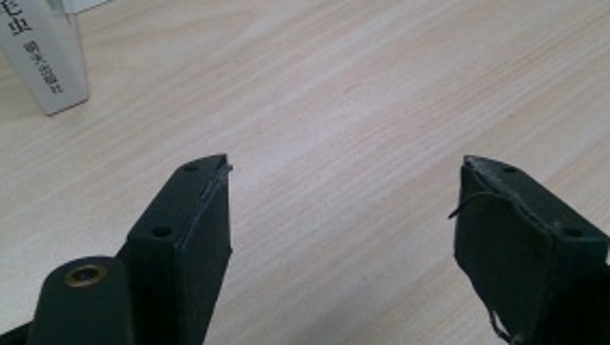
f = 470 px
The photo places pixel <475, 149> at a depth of 0.168m.
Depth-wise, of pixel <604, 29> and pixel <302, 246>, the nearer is pixel <302, 246>.
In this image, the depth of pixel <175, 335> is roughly 0.074m.
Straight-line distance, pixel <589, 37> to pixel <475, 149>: 0.092m.
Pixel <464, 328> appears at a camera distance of 0.132m.
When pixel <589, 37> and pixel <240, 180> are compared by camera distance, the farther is pixel <589, 37>.
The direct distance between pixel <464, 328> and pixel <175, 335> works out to 0.089m.
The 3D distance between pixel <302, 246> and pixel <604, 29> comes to 0.176m.
